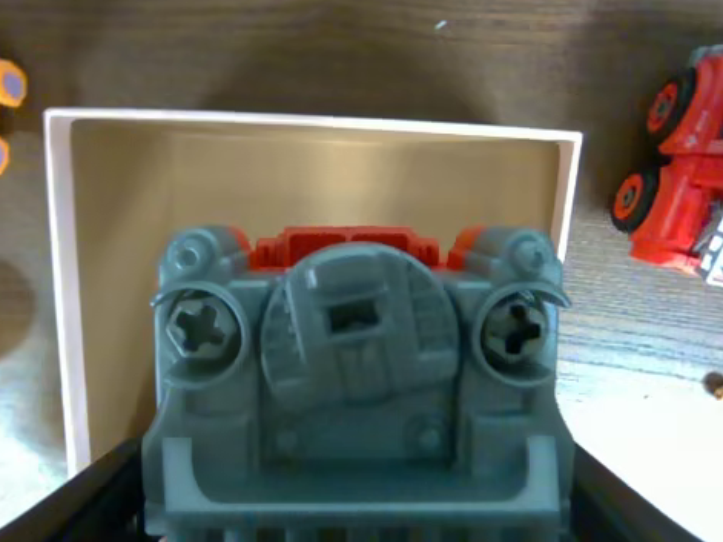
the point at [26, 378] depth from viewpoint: 12.2 inches
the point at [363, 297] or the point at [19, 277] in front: The point at [363, 297]
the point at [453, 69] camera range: 10.1 inches
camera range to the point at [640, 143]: 10.2 inches
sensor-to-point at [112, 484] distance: 2.6 inches
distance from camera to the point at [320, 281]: 2.9 inches
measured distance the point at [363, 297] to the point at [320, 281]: 0.3 inches
